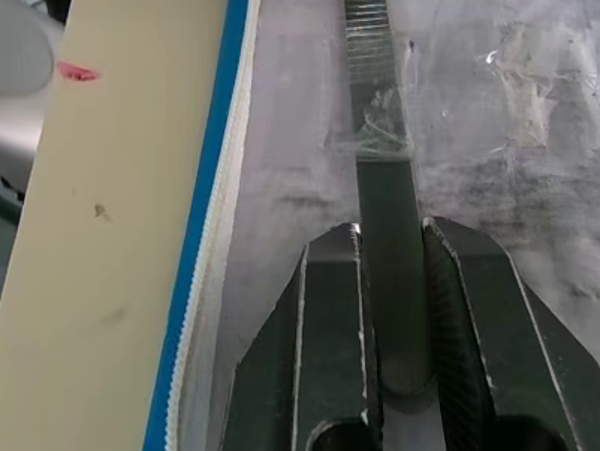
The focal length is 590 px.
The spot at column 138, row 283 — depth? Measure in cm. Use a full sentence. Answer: The distance between the lens and the spot at column 138, row 283 is 11.0 cm.
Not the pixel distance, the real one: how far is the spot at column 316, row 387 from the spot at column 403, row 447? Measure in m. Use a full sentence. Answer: From the spot at column 316, row 387 to the spot at column 403, row 447 it is 0.031 m.
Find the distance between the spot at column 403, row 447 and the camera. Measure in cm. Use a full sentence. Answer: The spot at column 403, row 447 lies at roughly 8.5 cm from the camera.
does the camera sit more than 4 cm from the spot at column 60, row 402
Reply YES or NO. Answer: YES
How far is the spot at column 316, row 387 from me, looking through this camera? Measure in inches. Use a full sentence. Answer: The spot at column 316, row 387 lies at roughly 2.4 in from the camera.
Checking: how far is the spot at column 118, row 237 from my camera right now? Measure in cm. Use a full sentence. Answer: In this image, the depth of the spot at column 118, row 237 is roughly 11.5 cm.
